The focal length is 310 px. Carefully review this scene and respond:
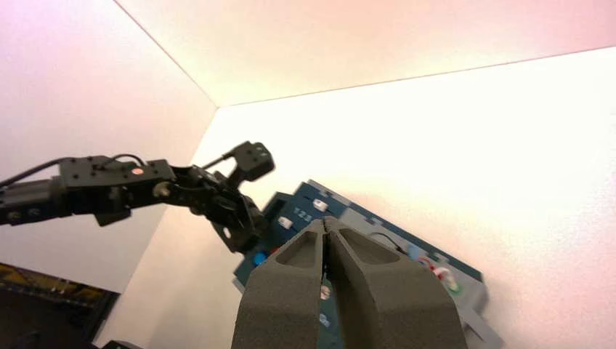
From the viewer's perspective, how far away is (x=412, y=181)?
54.7 cm

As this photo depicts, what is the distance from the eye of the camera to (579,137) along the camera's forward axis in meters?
0.456

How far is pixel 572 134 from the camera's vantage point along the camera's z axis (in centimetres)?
46.2

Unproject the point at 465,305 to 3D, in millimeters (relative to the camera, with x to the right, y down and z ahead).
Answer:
(178, 148, 343)

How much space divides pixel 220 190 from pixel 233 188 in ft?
0.068

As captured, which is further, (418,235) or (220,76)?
(220,76)

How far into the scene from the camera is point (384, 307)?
7.1cm

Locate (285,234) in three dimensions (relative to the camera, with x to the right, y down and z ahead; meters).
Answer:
(-0.035, 0.101, 0.502)

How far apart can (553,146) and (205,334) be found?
0.678m

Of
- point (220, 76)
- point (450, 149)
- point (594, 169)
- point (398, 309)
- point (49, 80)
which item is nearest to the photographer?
point (398, 309)

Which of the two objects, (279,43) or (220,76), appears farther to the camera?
(220,76)

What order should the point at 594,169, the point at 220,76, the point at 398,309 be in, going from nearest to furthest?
the point at 398,309 → the point at 594,169 → the point at 220,76

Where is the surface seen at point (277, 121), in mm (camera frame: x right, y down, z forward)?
(-79, -136, 833)

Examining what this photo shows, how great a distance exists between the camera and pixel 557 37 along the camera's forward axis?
1.708 feet

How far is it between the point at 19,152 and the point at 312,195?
59.7 centimetres

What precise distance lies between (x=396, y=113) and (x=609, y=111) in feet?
1.076

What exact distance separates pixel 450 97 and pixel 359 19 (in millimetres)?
235

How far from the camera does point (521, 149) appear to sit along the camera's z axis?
486mm

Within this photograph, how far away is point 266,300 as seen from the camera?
71 millimetres

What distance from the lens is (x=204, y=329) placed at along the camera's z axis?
59.3cm

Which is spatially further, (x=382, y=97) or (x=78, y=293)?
(x=78, y=293)

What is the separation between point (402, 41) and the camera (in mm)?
616

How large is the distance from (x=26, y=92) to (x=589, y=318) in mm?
985
